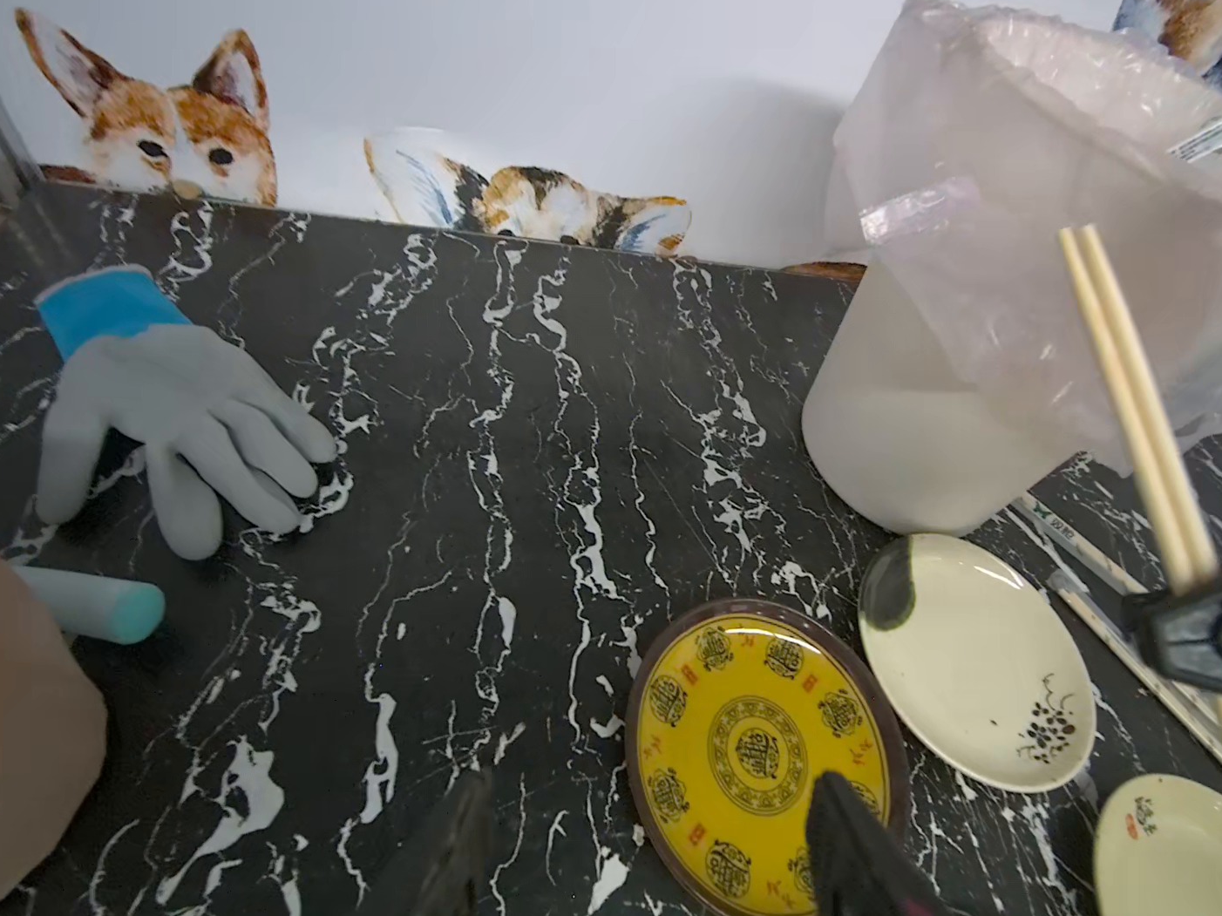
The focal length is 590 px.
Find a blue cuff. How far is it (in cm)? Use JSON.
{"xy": [112, 300], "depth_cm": 36.1}
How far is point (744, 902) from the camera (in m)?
0.261
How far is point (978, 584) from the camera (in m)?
0.394
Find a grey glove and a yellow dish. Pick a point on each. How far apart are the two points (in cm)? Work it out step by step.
Grey glove: at (164, 383), depth ≈ 33.3 cm
Yellow dish: at (756, 707), depth ≈ 31.8 cm
Difference in the image plane ≈ 37.4 cm
Depth difference = 33.3 − 31.8 = 1.5 cm
Straight-line distance = √(difference in the image plane² + depth difference²) = √(37.4² + 1.5²) = 37.4 cm
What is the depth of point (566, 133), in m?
0.497
